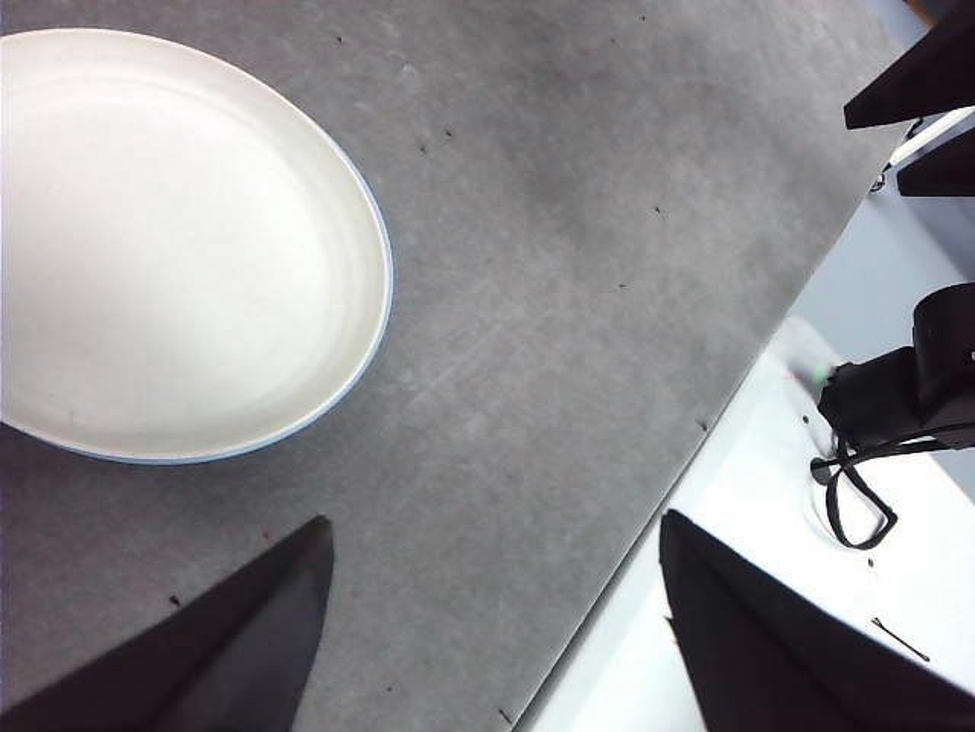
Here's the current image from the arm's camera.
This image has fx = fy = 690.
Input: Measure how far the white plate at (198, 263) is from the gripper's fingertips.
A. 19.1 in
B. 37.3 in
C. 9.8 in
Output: C
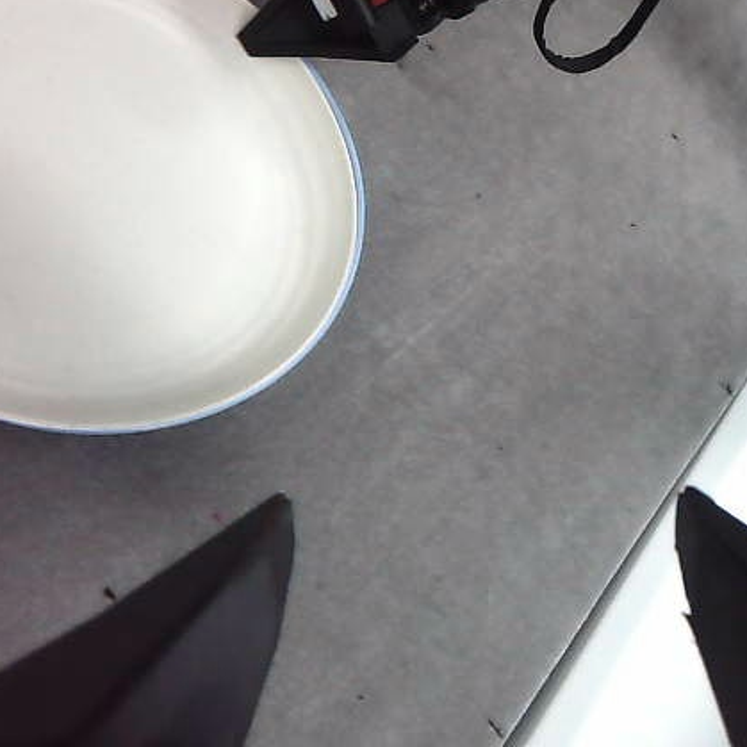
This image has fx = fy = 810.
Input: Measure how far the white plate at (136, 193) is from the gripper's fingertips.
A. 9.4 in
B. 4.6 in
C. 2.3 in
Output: A
